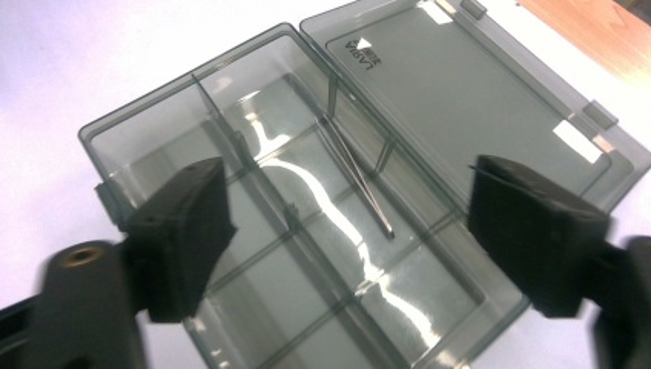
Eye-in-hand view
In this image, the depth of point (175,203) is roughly 75mm.
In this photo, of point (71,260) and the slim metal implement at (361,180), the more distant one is the slim metal implement at (361,180).
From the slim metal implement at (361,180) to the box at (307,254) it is 55mm.
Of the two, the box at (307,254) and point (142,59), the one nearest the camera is the box at (307,254).
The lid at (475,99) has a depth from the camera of 229mm.
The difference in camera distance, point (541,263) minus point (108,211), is -87mm.
